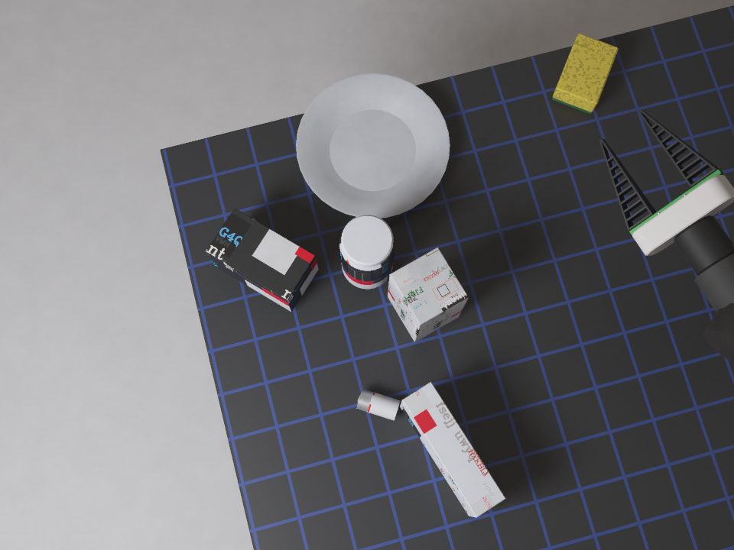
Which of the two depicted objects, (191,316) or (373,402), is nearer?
(373,402)

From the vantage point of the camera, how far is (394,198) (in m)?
1.274

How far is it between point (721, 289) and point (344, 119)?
0.544m

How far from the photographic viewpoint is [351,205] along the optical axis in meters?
1.265

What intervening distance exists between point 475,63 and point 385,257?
3.491 ft

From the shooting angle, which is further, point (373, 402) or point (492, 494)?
point (373, 402)

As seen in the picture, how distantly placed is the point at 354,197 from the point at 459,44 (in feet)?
3.064

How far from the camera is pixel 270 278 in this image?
1.182m

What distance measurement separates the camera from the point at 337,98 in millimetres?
1301

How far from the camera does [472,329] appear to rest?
124.6 centimetres

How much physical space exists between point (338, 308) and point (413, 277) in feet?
0.522

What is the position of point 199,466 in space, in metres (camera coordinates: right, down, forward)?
(-0.329, 0.375, 1.892)

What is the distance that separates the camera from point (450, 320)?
1236 mm

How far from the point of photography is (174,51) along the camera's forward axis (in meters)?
2.089

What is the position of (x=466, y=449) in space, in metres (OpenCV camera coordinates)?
(0.116, 0.203, 1.123)

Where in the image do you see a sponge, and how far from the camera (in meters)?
(585, 73), 1.287 meters

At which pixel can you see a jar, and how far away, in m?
(367, 251), 1.136 m

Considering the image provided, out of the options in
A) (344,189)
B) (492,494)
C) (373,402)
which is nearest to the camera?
(492,494)

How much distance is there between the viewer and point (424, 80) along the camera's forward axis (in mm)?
2074
